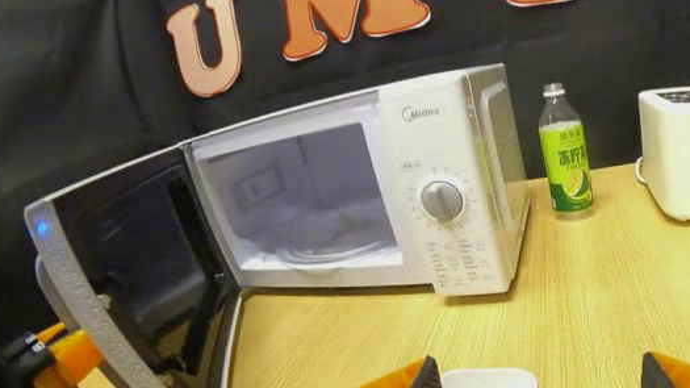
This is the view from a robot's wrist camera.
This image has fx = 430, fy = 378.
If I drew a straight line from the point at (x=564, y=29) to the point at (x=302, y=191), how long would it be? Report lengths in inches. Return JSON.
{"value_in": 23.3}

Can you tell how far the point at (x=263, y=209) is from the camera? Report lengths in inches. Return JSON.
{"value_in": 27.5}

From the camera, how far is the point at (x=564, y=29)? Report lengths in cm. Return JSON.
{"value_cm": 63.7}

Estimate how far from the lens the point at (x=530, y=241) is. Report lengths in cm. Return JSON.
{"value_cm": 50.0}

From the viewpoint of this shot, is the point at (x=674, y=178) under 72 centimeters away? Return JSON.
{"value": true}

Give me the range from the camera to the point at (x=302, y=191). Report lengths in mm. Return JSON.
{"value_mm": 777}

